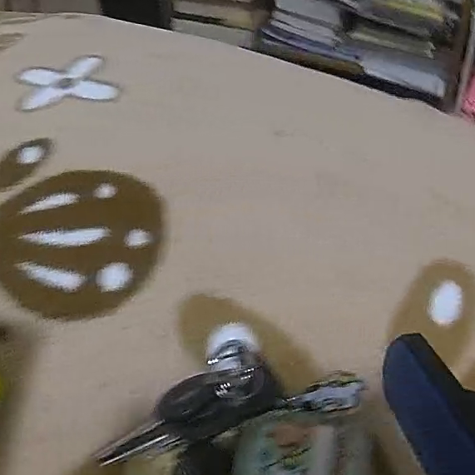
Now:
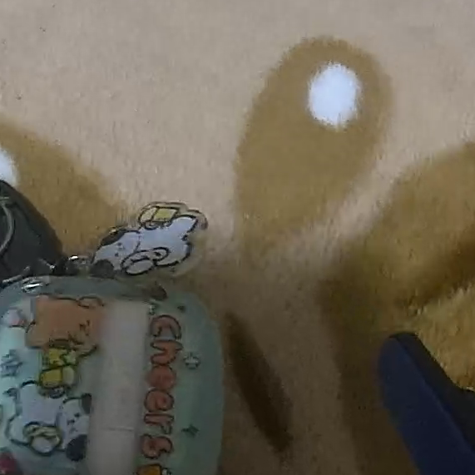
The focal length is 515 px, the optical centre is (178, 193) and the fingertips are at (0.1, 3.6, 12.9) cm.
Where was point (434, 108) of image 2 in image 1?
out of view
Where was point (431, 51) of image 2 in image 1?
out of view
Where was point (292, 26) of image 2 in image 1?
[424, 248]
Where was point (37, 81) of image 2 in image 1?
[264, 279]
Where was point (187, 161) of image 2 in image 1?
[356, 344]
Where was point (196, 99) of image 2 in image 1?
[363, 302]
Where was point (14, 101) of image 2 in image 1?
[252, 293]
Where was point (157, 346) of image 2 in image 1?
[340, 447]
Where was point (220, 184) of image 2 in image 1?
[374, 359]
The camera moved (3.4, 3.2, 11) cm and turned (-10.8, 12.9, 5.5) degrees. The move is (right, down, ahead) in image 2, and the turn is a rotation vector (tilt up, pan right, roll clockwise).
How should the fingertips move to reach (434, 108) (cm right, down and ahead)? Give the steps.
In image 1: out of view, so can't triangulate
Depth by eye ≈ 16.4 cm
Right of the camera ≈ 9.0 cm
Down from the camera ≈ -3.0 cm
Offset = (right, down, depth) - fingertips = (9.0, -3.0, 16.4) - (0.1, 3.6, 12.9) = (8.9, -6.6, 3.5) cm
Is that point where the fingertips would close? no
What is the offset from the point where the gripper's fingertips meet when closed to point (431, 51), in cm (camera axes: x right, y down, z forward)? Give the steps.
In image 1: out of view, so can't triangulate
Depth by eye ≈ 18.5 cm
Right of the camera ≈ 10.3 cm
Down from the camera ≈ -5.8 cm
Offset = (right, down, depth) - fingertips = (10.3, -5.8, 18.5) - (0.1, 3.6, 12.9) = (10.2, -9.4, 5.6) cm
Is that point where the fingertips would close? no
